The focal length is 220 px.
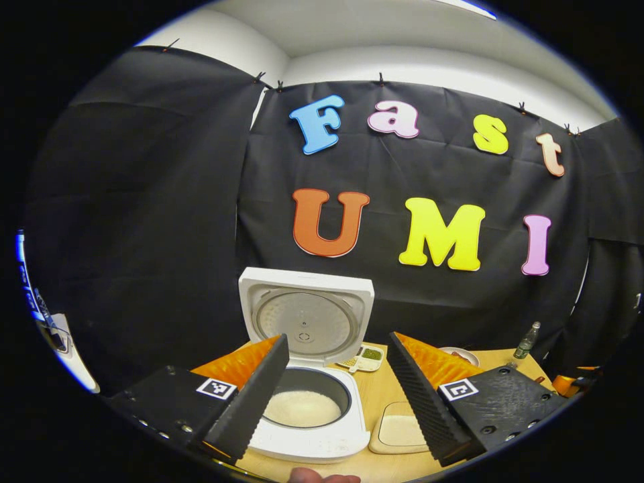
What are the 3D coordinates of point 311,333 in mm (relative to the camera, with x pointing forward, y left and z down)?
(366, 23, 193)

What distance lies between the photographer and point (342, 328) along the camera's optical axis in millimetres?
354

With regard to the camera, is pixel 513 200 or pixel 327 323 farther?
pixel 513 200

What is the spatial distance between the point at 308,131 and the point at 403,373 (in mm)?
998

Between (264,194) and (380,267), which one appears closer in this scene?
(380,267)

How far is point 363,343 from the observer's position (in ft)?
2.275

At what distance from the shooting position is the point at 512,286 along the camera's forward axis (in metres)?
0.582

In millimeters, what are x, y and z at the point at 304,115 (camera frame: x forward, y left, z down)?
(840, 102, -665)

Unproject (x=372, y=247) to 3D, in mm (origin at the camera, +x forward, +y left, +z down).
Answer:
(795, -192, 25)

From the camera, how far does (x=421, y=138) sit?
2.337 feet

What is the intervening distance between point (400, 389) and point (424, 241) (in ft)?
1.940

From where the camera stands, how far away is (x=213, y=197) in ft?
2.553

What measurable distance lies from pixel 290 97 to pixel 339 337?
1168mm

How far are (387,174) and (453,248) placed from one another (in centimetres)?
41.9

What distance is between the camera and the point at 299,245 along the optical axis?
86.3 centimetres

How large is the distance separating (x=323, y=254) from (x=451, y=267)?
0.508m

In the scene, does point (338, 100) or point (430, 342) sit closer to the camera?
point (430, 342)

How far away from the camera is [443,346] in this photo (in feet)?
2.248

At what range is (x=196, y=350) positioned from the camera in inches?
28.16

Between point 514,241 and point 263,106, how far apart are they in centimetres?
135.9

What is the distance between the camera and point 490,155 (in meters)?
0.609
